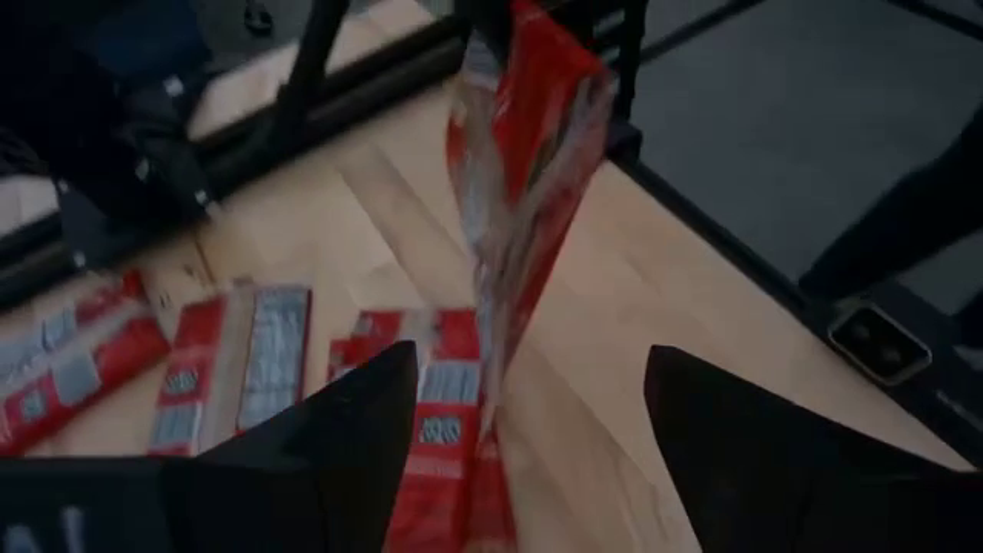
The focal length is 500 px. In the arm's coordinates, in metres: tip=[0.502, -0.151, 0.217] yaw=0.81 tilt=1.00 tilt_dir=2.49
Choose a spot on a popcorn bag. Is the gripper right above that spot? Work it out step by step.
Popcorn bag: pixel (530, 114)
Going straight down, the gripper lands at: (577, 538)
Gap right in the image ≈ 0.003 m
Gap up in the image ≈ 0.054 m
Image right, in the arm's axes = (cos(yaw), sin(yaw)) = (cos(0.81), sin(0.81)) = (0.689, 0.724)
Image up, in the arm's axes = (-sin(yaw), cos(yaw)) = (-0.724, 0.689)
Move = gap right * image right + gap up * image up = 0.003 * (0.689, 0.724) + 0.054 * (-0.724, 0.689) = (-0.037, 0.039) m
Target = tip + move = (0.502, -0.151) + (-0.037, 0.039) = (0.465, -0.112) m
Length of the move = sqrt((-0.037)^2 + 0.039^2) = 0.054 m
Lined up (within 0.02 m)? 0.054 >= 0.02, so no
